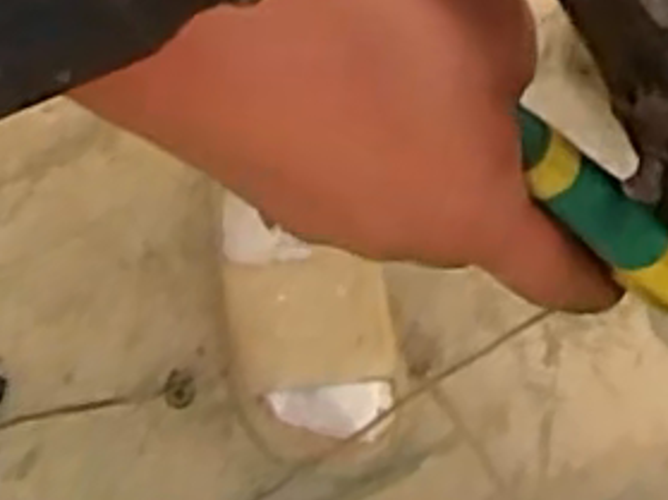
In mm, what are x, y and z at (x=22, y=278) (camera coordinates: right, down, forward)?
(-227, 21, 1066)

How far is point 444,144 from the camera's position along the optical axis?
14.72 inches

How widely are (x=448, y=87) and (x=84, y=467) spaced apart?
711 millimetres

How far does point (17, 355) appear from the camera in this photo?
104.1cm

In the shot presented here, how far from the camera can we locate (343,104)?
13.91 inches

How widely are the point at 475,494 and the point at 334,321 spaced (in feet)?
0.539

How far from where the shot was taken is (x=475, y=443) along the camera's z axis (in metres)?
1.048

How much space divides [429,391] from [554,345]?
0.098 metres

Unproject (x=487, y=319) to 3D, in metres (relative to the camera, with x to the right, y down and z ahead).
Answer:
(0.111, 0.051, 1.085)

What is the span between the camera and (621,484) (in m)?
1.037

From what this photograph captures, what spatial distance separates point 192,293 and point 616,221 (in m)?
0.696

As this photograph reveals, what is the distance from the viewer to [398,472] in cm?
103.8

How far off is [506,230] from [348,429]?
2.039ft

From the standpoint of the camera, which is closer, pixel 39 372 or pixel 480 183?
pixel 480 183

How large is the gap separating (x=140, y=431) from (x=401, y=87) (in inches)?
27.91

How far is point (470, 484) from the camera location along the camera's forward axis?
3.404 feet

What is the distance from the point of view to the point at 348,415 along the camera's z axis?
1002 millimetres

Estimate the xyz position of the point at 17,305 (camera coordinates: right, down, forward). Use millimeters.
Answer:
(-228, 40, 1058)

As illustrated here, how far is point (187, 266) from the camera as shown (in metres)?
1.083
